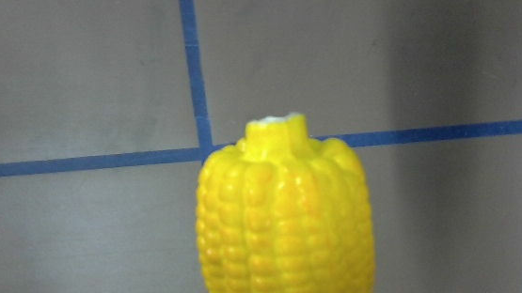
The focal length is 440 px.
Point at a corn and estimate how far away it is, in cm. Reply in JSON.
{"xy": [285, 241], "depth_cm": 10.7}
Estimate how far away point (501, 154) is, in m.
0.311
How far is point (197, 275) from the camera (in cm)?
33.9
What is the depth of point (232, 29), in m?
0.298
